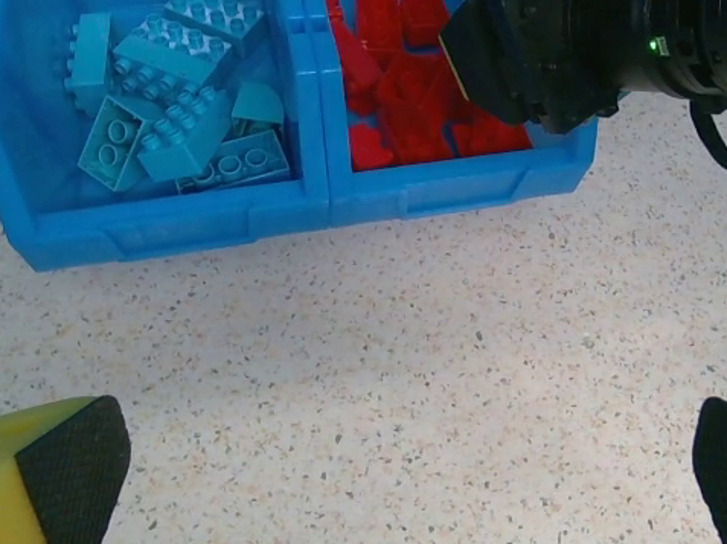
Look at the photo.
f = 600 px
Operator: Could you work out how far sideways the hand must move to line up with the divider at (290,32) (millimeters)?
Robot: Left: 60 millimeters.
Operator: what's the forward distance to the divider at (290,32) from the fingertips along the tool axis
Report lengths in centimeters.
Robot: 22.8 centimeters.
